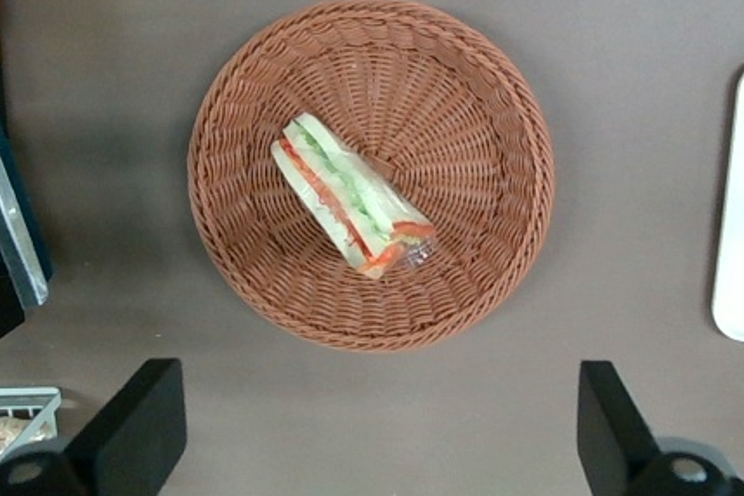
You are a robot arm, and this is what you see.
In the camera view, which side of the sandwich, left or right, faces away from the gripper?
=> left
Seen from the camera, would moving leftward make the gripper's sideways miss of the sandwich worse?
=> no
